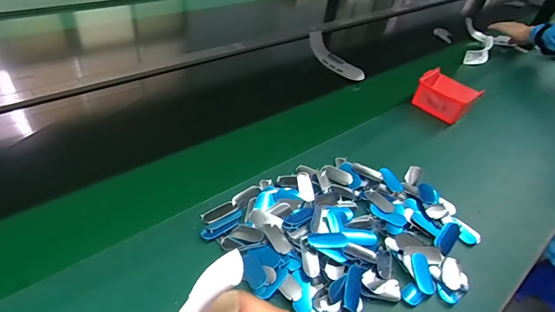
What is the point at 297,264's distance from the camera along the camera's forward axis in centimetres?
48.7

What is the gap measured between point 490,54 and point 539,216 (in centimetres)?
66.8

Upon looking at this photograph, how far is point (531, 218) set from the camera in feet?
2.019

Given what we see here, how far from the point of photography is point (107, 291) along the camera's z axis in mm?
441

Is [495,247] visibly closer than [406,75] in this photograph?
Yes

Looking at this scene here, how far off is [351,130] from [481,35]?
840mm

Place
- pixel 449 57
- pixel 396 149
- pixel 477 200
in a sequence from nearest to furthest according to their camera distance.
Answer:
pixel 477 200 < pixel 396 149 < pixel 449 57

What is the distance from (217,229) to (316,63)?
0.665 m

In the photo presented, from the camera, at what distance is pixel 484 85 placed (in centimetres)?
104.9

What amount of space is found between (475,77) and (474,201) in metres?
0.583

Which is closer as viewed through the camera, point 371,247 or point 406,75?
point 371,247

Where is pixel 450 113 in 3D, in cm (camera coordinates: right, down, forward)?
(38.2, -9.5, 79.3)

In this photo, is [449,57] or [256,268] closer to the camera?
[256,268]

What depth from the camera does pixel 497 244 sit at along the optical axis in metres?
0.568

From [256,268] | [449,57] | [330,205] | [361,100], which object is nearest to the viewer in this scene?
[256,268]

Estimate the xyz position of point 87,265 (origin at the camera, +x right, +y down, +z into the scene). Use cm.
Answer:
(-24.5, 14.1, 46.2)

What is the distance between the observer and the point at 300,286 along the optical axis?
1.506 ft

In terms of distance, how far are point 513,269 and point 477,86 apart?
701mm

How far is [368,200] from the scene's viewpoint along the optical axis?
23.10 inches

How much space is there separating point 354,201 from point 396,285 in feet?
0.489

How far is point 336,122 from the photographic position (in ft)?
3.090

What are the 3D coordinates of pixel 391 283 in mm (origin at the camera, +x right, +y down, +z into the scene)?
(156, 175, 491)

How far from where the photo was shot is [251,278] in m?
0.467
